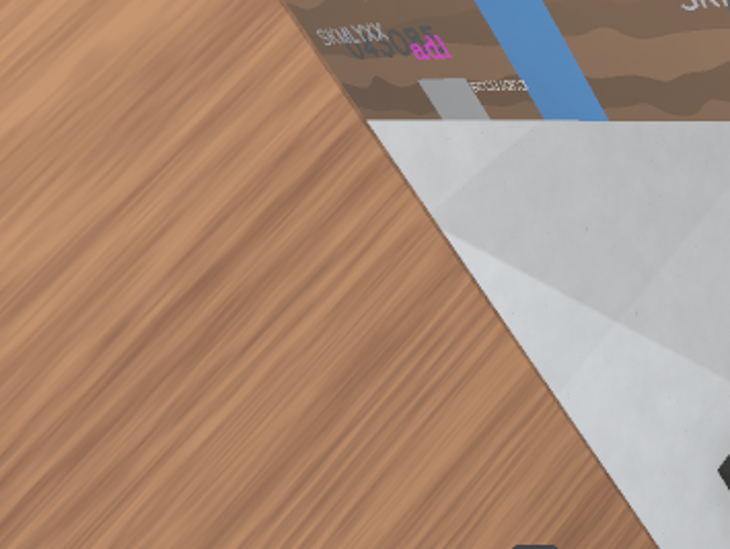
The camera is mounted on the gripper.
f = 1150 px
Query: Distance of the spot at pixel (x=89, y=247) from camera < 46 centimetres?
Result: Yes
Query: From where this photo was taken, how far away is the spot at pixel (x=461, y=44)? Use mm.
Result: 856 millimetres
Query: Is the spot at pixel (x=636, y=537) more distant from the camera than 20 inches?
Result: No
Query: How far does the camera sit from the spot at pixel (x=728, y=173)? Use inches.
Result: 67.4 inches
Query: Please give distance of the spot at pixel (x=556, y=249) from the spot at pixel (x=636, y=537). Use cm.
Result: 126.7 centimetres
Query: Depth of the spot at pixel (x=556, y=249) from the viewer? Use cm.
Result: 154.4 centimetres
